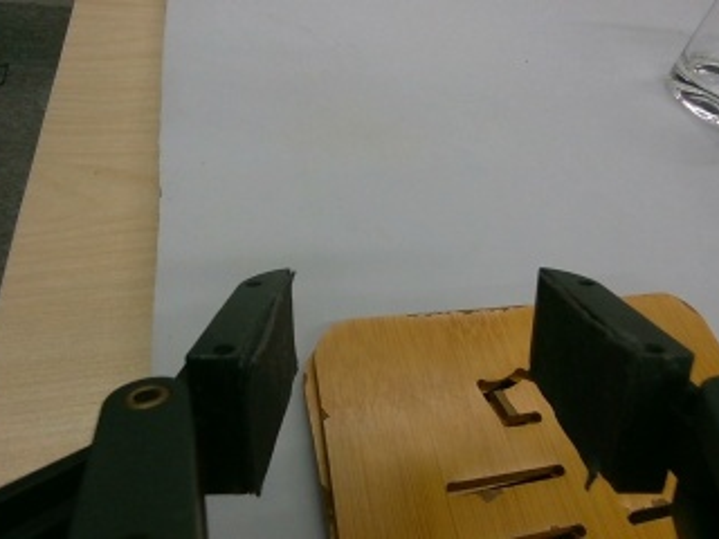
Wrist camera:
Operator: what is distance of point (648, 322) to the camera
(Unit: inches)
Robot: Around 3in.
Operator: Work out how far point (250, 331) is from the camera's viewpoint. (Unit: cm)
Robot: I'd say 8cm.
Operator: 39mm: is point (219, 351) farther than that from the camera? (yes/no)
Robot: Yes.
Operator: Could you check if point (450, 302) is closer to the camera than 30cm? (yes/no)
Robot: Yes.
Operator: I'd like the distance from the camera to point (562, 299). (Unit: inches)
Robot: Somewhere near 4in.
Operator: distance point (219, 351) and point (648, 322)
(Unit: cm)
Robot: Around 7cm.
